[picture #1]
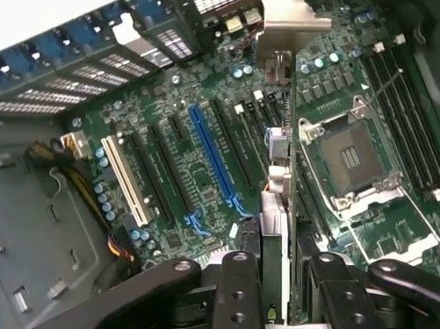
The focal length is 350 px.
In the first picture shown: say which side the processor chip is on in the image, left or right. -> right
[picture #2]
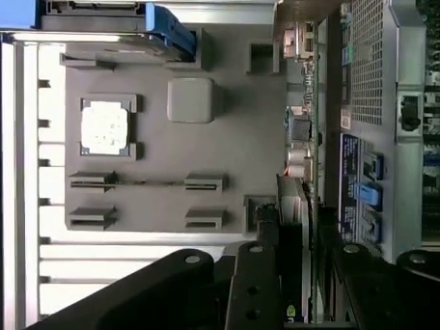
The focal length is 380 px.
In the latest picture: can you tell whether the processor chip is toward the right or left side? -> left
